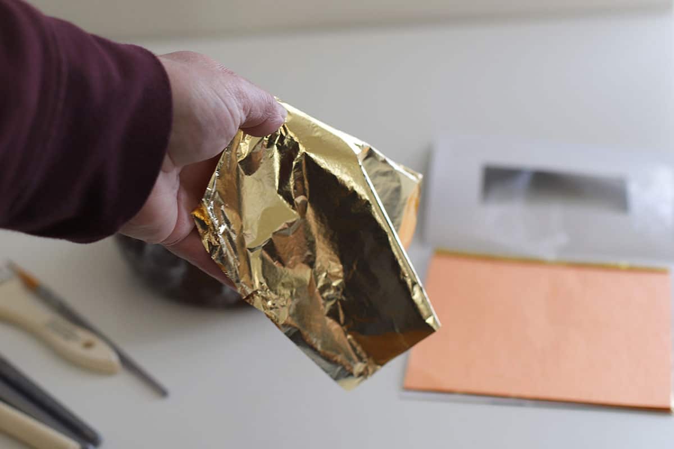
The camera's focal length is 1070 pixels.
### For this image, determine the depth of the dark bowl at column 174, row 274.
61.9 cm

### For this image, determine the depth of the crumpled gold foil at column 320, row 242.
51.1 cm

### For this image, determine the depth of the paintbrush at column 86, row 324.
63.1 cm

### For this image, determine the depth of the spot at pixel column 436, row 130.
76.7 cm

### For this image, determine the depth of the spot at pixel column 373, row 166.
52.9 cm

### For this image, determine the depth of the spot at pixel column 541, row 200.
70.7 cm

